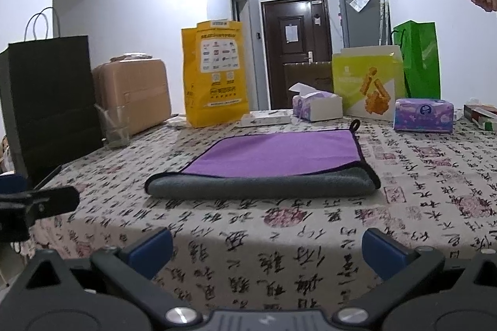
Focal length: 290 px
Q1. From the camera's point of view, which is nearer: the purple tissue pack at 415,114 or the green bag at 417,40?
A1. The purple tissue pack.

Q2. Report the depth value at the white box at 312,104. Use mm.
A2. Approx. 734 mm.

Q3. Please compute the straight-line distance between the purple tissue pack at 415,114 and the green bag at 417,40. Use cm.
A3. Approx. 25.7 cm.

